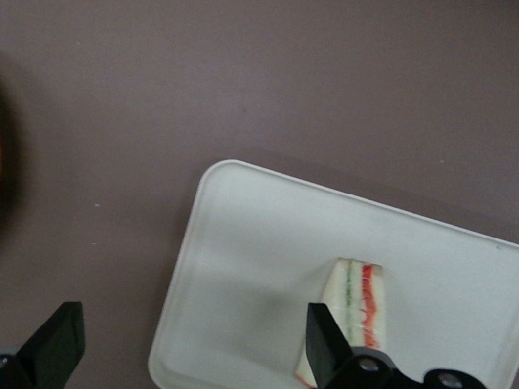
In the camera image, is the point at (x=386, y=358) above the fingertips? No.
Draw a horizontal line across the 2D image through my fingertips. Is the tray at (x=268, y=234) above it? Yes.
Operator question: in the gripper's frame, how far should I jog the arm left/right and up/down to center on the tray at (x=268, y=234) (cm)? Move 5.8 cm to the right and 3.9 cm down.
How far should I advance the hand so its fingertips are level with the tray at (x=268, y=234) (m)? 0.238 m.
